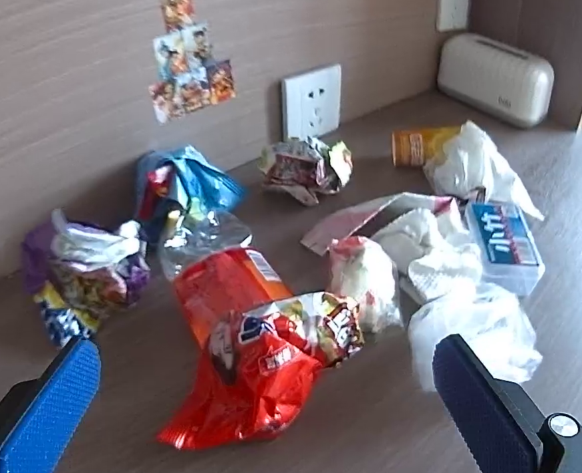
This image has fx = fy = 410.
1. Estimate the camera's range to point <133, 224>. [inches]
10.6 in.
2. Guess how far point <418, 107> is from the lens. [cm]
55.3 cm.
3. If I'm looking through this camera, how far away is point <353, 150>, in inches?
18.3 in.
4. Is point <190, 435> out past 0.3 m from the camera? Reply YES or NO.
NO.
